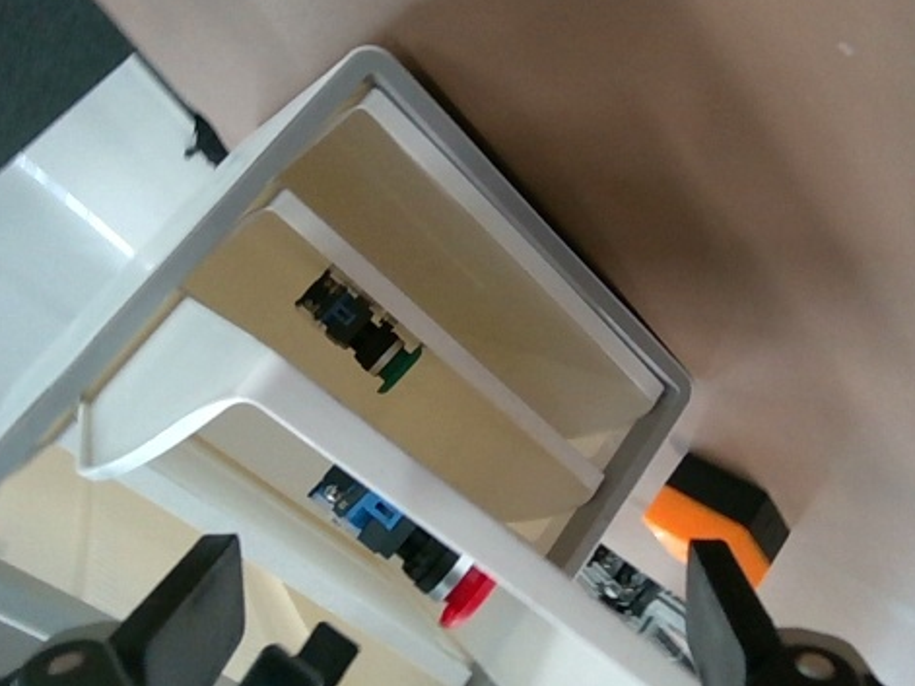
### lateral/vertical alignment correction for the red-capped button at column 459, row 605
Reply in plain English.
Relative to where the gripper currently aims, the red-capped button at column 459, row 605 lies 1.0 cm to the left and 6.8 cm down.

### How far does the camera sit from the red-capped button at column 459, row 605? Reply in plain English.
The distance from the camera to the red-capped button at column 459, row 605 is 28.9 cm.

